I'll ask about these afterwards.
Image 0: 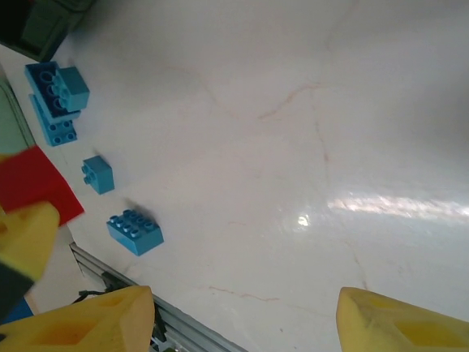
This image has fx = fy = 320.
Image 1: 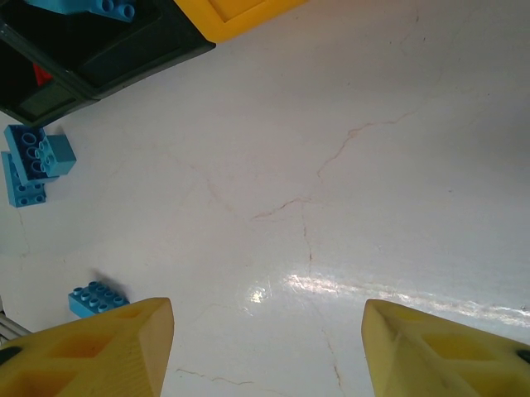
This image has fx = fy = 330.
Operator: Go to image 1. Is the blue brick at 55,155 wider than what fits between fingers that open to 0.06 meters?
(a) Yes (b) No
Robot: b
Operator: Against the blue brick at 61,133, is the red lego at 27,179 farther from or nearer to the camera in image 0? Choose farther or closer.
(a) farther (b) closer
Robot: b
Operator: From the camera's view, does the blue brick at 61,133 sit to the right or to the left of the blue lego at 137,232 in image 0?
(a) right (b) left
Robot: b
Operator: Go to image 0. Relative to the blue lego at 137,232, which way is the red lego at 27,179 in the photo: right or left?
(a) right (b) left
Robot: b
